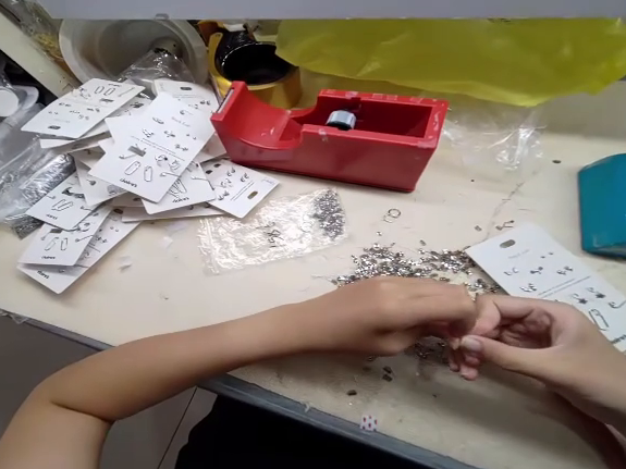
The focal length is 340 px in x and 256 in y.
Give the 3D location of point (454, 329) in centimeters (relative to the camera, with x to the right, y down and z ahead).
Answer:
(8.6, 7.8, 24.0)

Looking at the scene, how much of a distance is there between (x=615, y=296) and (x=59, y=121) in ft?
1.78

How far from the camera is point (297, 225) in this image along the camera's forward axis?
0.36 m

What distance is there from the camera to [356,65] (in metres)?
0.32

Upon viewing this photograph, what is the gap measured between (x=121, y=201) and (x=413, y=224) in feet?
1.04

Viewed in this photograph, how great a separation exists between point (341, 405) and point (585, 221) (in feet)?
0.99

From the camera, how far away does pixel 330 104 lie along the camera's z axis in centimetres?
30.6

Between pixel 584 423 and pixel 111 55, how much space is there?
2.201ft

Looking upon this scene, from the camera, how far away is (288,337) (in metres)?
0.25

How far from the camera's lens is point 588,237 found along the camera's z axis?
338mm

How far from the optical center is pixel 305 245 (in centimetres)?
35.0

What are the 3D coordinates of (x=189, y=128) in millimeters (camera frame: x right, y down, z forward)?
(-127, -145, 328)

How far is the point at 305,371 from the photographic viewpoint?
31.1 cm

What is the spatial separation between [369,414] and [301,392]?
0.06m

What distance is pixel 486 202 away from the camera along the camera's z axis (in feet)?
1.19

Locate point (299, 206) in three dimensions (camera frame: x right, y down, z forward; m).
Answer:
(-0.015, -0.040, 0.365)

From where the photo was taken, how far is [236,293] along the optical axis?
339 millimetres

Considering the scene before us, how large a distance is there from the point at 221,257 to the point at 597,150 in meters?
0.41
